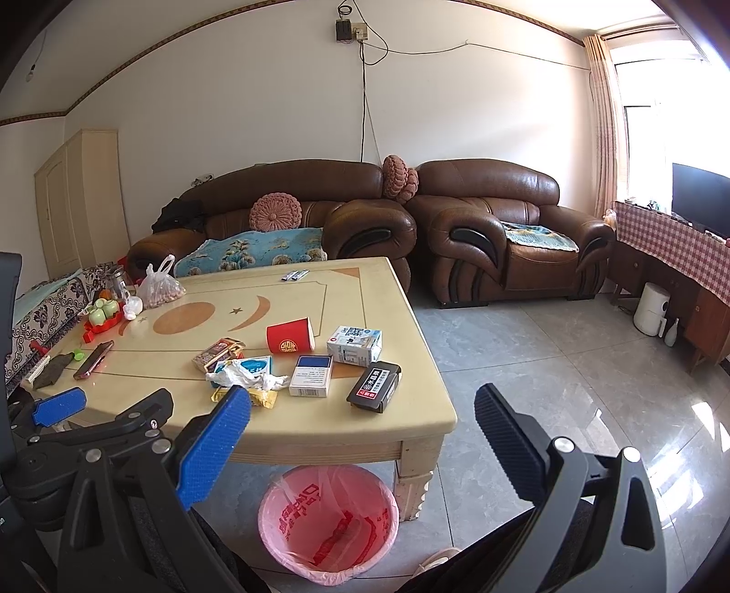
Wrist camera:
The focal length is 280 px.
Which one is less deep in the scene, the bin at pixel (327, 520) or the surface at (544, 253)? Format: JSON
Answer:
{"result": "bin at pixel (327, 520)"}
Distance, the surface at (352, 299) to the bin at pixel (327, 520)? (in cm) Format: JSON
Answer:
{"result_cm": 59.4}
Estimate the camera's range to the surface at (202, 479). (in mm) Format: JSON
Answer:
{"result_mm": 72}
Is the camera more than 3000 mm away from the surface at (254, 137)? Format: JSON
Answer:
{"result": false}
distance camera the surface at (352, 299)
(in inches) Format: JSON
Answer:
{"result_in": 29.5}
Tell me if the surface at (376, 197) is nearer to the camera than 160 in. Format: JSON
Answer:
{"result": true}
